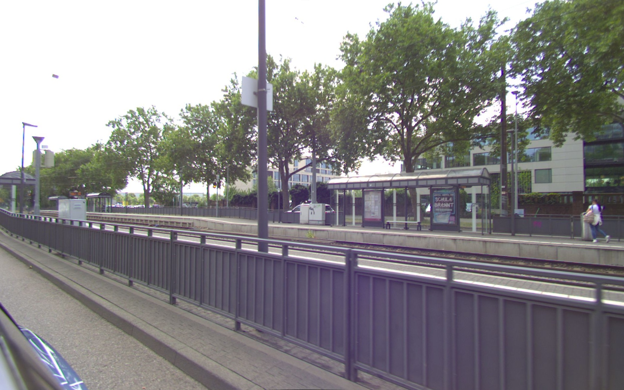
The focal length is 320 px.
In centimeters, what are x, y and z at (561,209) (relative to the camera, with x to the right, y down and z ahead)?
(2183, 134, 2779)

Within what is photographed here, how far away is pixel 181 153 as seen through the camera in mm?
41574

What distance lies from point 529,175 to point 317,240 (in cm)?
5736

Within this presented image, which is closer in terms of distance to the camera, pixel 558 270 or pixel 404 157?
pixel 558 270

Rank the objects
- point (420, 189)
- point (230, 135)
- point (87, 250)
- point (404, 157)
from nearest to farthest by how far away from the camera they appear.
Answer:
point (87, 250) → point (420, 189) → point (404, 157) → point (230, 135)

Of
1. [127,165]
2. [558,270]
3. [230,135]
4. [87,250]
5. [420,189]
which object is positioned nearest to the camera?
[87,250]

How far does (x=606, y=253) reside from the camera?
9.32 metres

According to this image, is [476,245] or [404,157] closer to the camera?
[476,245]

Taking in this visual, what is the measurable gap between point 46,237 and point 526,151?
103ft

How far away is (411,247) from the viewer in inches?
518

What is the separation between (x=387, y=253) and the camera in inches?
443

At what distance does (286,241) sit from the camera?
15.6m

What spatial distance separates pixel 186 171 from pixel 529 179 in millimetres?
57739

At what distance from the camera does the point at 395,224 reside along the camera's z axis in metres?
17.7

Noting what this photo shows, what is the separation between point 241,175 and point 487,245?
39483 mm

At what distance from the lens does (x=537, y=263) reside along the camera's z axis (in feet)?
31.9

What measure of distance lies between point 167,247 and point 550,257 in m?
12.0

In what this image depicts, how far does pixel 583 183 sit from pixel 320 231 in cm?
5663

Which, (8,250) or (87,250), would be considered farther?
(8,250)

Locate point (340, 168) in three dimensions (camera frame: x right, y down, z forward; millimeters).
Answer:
(4309, -3180, 41628)

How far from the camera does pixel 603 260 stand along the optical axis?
9387 millimetres

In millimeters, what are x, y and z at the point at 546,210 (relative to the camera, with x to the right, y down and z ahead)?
(21018, 1442, 28497)

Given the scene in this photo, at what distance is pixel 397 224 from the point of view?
17.6 metres
